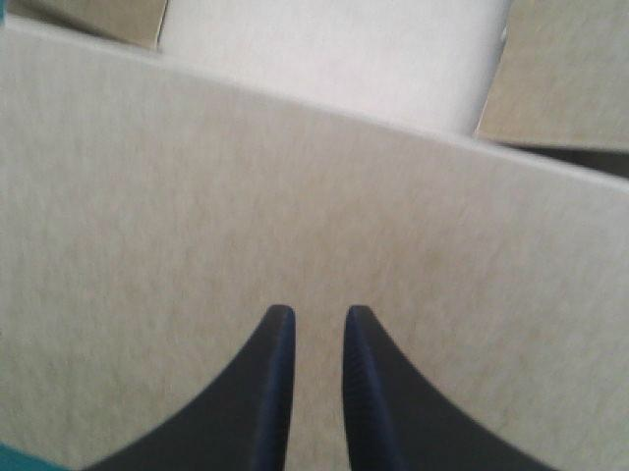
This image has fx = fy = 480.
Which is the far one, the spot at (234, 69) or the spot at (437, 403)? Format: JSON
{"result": "spot at (234, 69)"}
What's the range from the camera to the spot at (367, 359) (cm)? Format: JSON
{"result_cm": 9.1}
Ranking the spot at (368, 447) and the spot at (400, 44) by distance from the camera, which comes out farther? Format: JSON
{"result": "spot at (400, 44)"}
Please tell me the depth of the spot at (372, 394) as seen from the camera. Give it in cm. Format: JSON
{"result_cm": 8.0}
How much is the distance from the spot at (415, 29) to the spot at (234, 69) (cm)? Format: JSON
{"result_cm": 11.0}
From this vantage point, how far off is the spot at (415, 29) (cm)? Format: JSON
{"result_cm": 28.3}
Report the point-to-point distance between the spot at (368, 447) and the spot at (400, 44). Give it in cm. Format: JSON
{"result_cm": 24.8}
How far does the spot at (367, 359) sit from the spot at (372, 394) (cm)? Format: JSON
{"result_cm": 1.1}
